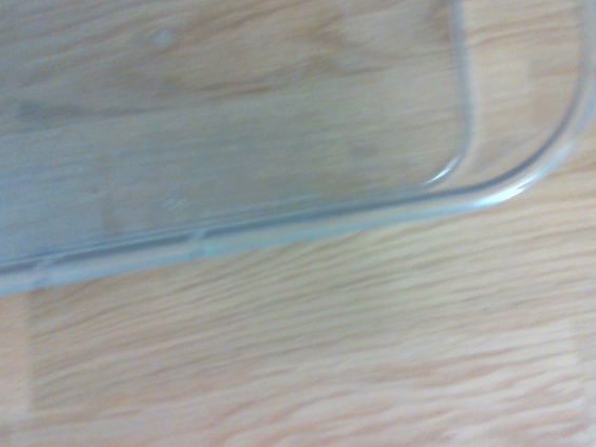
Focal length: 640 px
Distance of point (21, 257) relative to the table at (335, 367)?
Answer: around 12.9 centimeters
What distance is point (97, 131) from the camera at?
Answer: around 25.9 centimeters
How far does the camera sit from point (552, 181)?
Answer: around 25.5 centimeters
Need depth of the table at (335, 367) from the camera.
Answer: around 24.8 centimeters
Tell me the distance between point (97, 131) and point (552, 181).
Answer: around 18.2 centimeters
